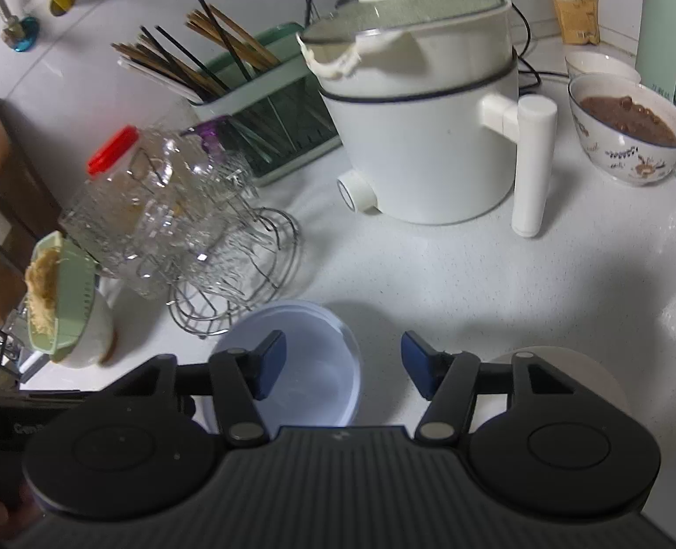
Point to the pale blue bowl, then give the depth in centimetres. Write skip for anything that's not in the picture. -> (294,366), 24.5 centimeters
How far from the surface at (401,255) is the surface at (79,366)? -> 38.8 centimeters
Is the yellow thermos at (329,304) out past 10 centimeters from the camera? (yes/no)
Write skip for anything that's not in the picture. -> skip
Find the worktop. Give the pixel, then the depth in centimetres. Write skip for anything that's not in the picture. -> (469,274), 24.3 centimeters
